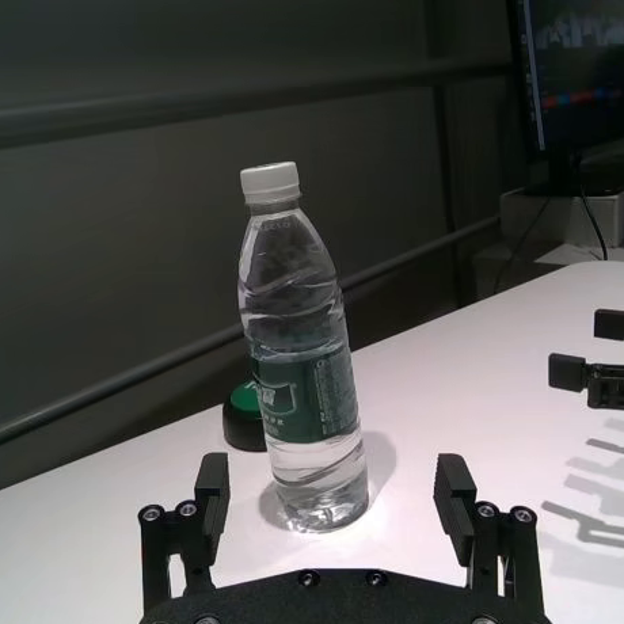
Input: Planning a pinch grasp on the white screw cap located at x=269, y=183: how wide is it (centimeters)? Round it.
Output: Approx. 2 cm.
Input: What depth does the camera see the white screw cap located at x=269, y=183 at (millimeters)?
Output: Approx. 284 mm.
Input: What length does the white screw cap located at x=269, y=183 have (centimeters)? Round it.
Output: Approx. 3 cm.
